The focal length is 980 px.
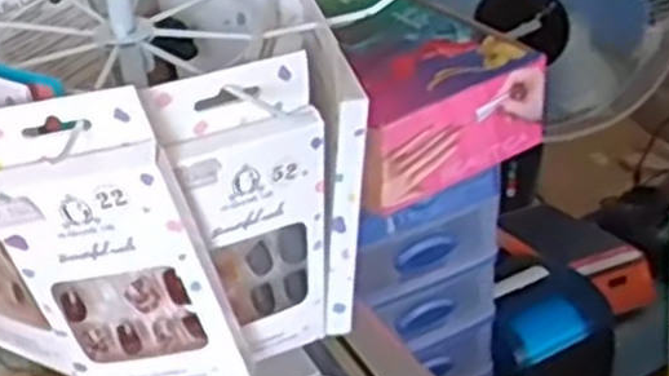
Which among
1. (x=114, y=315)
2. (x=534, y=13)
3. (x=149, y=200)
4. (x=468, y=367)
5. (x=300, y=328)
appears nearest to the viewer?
(x=149, y=200)

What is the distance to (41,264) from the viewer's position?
14.35 inches

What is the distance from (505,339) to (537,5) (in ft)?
2.246

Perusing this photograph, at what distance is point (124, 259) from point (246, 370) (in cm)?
7.3

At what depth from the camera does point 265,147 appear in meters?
0.375

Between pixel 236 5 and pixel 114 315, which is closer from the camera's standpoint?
pixel 114 315

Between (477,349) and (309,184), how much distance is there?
409 millimetres

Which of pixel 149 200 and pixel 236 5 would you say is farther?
pixel 236 5

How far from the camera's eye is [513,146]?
65.8 centimetres

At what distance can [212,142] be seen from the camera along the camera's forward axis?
1.199 ft

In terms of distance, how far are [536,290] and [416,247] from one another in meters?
0.180

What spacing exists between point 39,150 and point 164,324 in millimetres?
91

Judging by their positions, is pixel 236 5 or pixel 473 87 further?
pixel 473 87

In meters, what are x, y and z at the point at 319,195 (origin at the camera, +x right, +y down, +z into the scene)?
(-0.006, 0.003, 0.403)

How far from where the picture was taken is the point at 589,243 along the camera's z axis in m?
0.951

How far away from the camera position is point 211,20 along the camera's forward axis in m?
0.458

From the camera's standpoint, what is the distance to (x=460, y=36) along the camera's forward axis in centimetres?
67.8

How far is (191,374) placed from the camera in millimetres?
402

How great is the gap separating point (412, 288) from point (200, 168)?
360mm

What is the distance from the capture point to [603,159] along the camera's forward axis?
7.049 ft

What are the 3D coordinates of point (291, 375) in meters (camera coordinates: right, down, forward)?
(-0.022, 0.093, 0.498)

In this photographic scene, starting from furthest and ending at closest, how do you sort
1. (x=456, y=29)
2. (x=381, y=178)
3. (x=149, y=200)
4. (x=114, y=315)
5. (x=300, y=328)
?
(x=456, y=29)
(x=381, y=178)
(x=300, y=328)
(x=114, y=315)
(x=149, y=200)

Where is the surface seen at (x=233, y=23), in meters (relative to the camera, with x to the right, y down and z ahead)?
(-0.048, -0.077, 0.455)
